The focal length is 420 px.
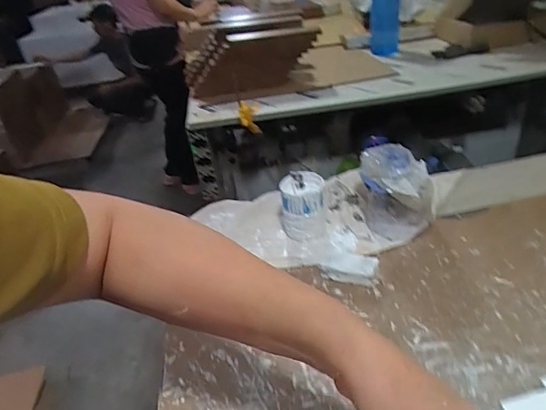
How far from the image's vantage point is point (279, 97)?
1.291 metres

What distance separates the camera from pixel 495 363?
42.6cm

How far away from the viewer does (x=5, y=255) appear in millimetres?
228

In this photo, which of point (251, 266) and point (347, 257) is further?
point (347, 257)

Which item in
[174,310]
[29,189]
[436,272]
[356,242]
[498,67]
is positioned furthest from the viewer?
[498,67]

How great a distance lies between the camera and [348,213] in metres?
0.687

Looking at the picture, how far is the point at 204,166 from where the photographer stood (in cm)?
138.7

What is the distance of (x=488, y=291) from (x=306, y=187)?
0.977 feet

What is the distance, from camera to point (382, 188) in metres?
0.584

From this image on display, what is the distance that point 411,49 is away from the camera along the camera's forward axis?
1618 millimetres

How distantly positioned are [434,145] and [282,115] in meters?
0.686

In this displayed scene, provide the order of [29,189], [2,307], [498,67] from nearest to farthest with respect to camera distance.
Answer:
[2,307]
[29,189]
[498,67]

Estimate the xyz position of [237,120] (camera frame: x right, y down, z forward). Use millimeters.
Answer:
(-103, -247, 1232)

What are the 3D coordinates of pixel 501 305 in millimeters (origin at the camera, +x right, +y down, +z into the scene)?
(277, 122, 484)

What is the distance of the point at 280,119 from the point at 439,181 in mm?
703

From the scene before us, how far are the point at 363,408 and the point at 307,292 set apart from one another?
0.077 meters

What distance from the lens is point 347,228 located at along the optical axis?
0.653m

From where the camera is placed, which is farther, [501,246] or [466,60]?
[466,60]

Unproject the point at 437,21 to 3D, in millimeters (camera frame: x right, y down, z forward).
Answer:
(579, -644, 1419)

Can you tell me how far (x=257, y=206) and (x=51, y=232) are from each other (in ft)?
1.649

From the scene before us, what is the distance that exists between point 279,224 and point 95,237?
41.8 centimetres

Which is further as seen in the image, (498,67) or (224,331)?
(498,67)

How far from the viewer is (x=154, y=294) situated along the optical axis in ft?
0.980
